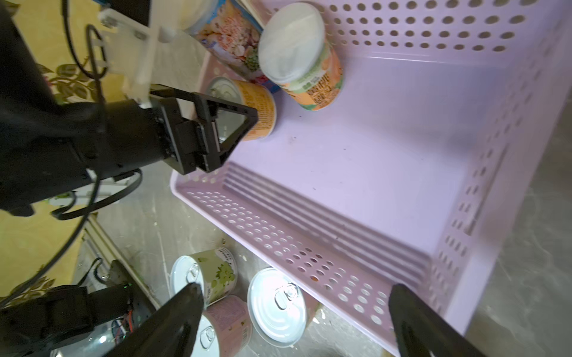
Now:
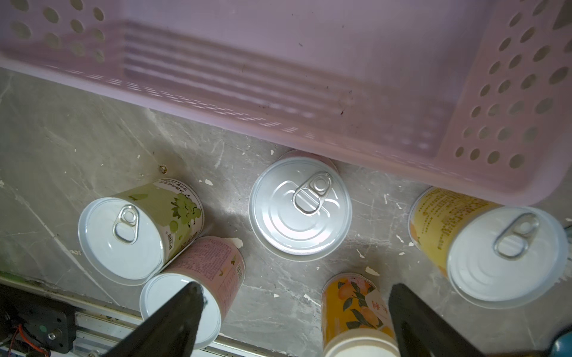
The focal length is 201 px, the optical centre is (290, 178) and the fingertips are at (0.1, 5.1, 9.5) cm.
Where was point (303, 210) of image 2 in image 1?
[278, 305]
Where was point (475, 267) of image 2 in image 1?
out of view
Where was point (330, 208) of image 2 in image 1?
[294, 312]
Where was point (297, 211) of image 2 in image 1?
[275, 305]
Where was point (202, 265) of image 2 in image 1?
[221, 317]
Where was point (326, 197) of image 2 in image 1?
[292, 303]
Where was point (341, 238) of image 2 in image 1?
[297, 339]
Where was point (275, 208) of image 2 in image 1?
[264, 296]
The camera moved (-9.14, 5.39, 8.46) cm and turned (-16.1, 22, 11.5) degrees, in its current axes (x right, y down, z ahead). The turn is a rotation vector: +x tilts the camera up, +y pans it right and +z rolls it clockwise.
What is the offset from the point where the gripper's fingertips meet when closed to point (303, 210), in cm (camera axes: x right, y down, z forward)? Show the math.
Match in image 1: (278, 305)
Lens distortion: small
With the camera's turn undone = (278, 305) rotated by (16.1, -22, -11.5) degrees = (222, 250)
Disparity in x = 222 - 303 = -81 px
Pixels from centre = 222 - 290 = -68 px
Depth = (focal length · move right - pixels from centre · move ahead) / disparity = (201 · (-9.14) - (-68) · 8.46) / (-81) = (-1837.14 - (-575.28)) / (-81) = -1261.86 / (-81) = 15.6 cm
Right of the camera ≈ 1.0 cm
Down from the camera ≈ 2.3 cm
Offset = (right, down, depth) - fingertips = (1.0, 2.3, 15.6) - (0.1, 5.1, 9.5) = (0.9, -2.8, 6.1) cm
Between the fingers? no
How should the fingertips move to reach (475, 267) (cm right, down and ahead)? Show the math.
Match in image 1: out of view, so can't triangulate
Depth by eye ≈ 14.6 cm
Right of the camera ≈ 13.4 cm
Down from the camera ≈ 6.0 cm
Offset = (right, down, depth) - fingertips = (13.4, 6.0, 14.6) - (0.1, 5.1, 9.5) = (13.3, 0.9, 5.1) cm
Between the fingers? no
